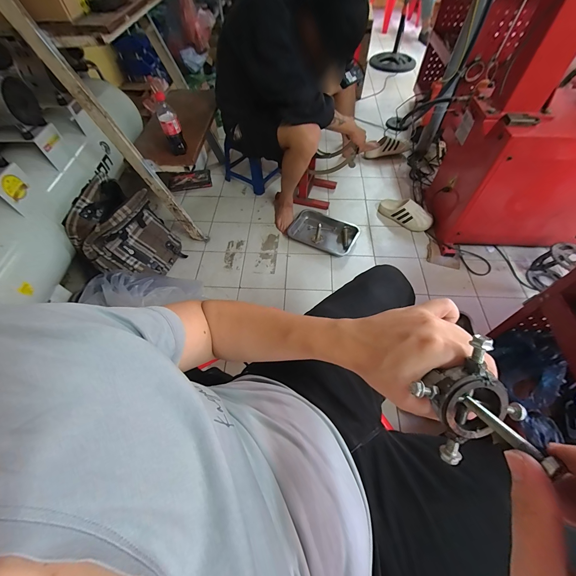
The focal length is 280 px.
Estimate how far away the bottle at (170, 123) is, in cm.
97.4
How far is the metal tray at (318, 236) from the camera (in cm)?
136.6
